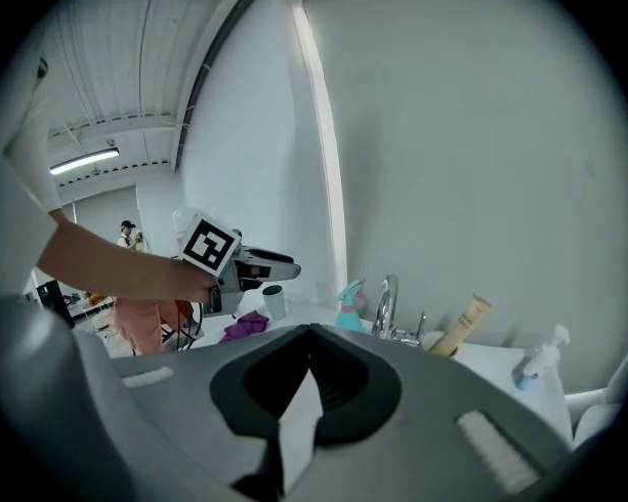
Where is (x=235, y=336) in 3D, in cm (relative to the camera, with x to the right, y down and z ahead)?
(-26.7, 29.4, 45.8)

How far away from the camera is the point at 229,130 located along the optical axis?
671 millimetres

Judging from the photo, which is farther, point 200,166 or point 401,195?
point 200,166

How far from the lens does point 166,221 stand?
2747 millimetres

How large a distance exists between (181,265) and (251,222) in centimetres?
58.0

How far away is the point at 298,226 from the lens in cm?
52.1

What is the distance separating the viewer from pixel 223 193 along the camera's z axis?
2.917 ft

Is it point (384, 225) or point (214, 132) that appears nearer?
point (384, 225)

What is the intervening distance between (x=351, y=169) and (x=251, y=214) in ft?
1.64

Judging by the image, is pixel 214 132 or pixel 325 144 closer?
pixel 325 144

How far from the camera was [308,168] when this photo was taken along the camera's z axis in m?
0.45

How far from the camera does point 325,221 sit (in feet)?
1.71

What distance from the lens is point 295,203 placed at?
0.50 meters

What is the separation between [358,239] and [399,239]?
14.3cm

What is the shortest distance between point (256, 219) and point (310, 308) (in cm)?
46.6

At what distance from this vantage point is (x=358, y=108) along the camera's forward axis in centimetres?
38.9

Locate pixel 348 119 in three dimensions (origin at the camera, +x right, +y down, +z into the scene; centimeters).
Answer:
(12.1, -44.4, 42.3)

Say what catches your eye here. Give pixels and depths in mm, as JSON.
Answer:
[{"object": "spray bottle", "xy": [349, 306], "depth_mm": 364}]
